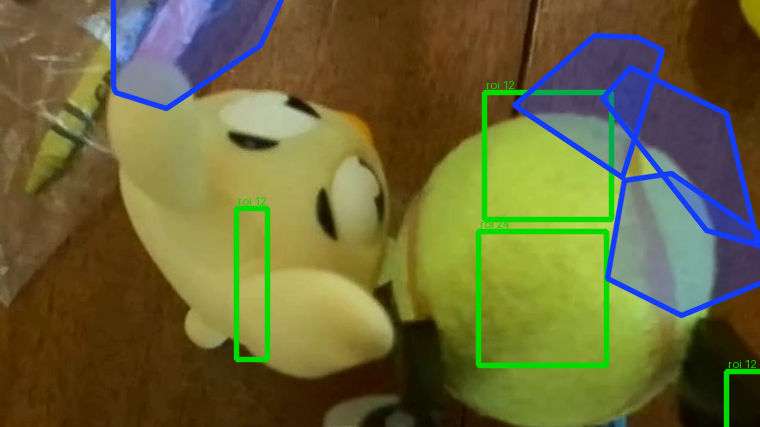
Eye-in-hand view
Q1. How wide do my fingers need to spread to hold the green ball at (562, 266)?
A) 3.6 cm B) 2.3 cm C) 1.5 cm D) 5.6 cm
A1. D) 5.6 cm

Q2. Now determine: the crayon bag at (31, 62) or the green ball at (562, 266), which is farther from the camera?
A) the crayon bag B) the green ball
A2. A) the crayon bag

